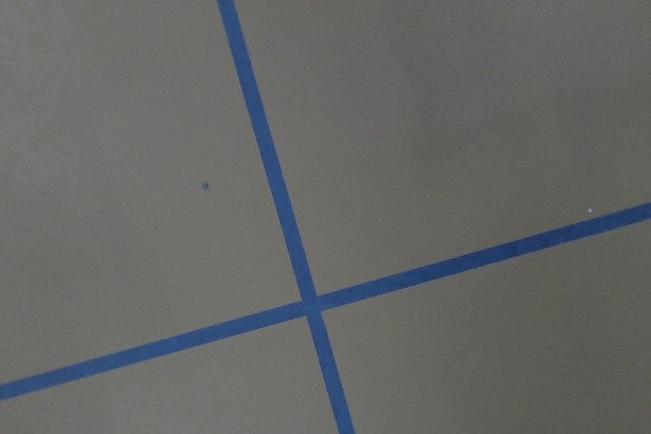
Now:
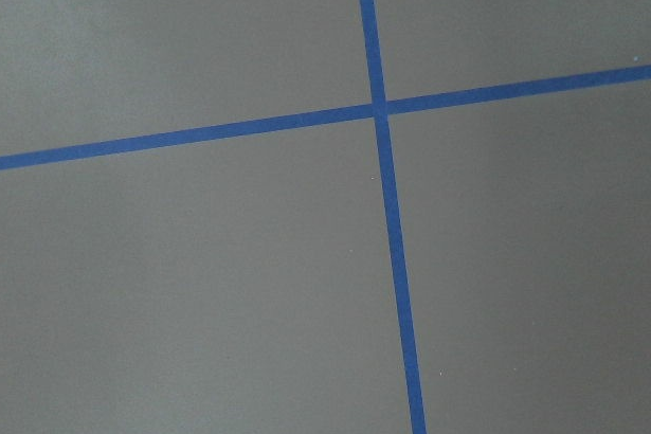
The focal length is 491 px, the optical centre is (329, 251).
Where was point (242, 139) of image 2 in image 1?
[162, 354]
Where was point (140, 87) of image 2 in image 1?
[34, 312]
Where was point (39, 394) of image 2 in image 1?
out of view
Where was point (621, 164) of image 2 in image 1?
[591, 324]
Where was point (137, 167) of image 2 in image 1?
[45, 403]
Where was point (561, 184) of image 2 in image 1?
[528, 356]
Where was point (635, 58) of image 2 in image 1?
[589, 205]
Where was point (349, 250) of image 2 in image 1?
out of view
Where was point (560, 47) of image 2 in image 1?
[503, 204]
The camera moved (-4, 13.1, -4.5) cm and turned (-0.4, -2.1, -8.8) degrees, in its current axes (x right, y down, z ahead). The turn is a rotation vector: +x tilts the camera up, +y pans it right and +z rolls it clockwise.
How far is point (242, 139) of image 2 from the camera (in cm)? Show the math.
In image 1: (162, 354)
Lens distortion: small
Without the rotation = (162, 354) rotated by (0.4, 2.1, 8.8) degrees = (169, 324)
Parallax in y = 324 - 139 = 185 px
Pixels from centre = 324 - 251 = 73 px
Depth = (focal length * move down - pixels from centre * move ahead) / parallax = (491 * 13.1 - 73 * (-4.5)) / 185 = (6432.1 - (-328.5)) / 185 = 6760.6 / 185 = 36.5 cm
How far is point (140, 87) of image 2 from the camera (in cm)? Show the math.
In image 1: (34, 312)
Lens distortion: small
Without the rotation = (34, 312) rotated by (0.4, 2.1, 8.8) degrees = (53, 264)
Parallax in y = 264 - 87 = 177 px
Pixels from centre = 264 - 251 = 13 px
Depth = (focal length * move down - pixels from centre * move ahead) / parallax = (491 * 13.1 - 13 * (-4.5)) / 177 = (6432.1 - (-58.5)) / 177 = 6490.6 / 177 = 36.7 cm
